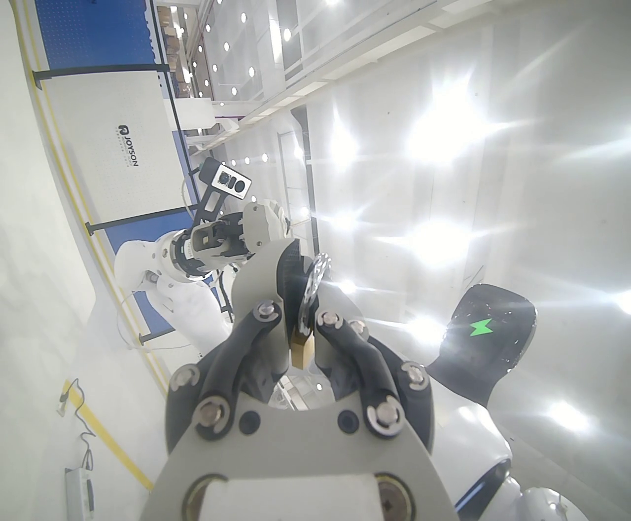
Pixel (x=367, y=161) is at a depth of 174.5in.
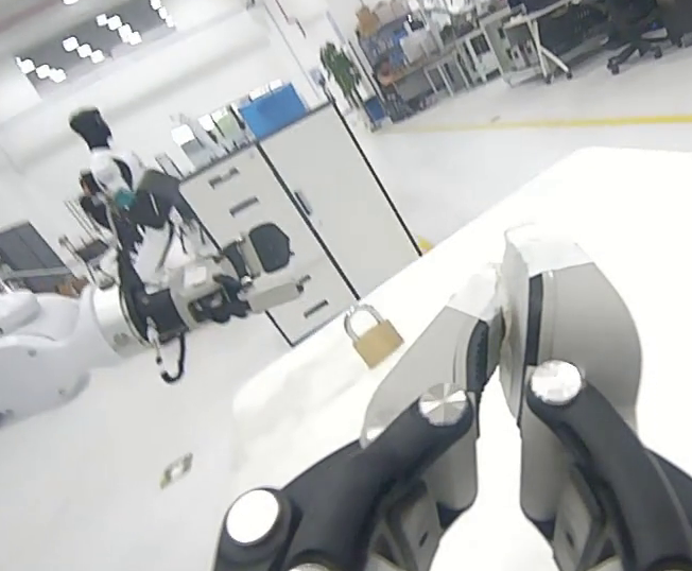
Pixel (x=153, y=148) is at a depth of 262.3in.
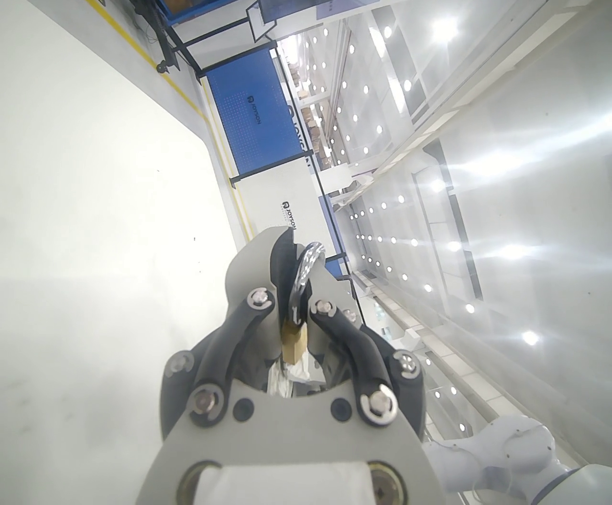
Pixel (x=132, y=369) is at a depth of 8.9in.
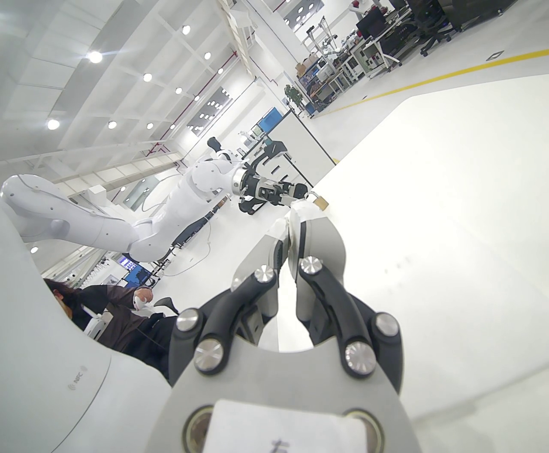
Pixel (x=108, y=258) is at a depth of 232.1in.
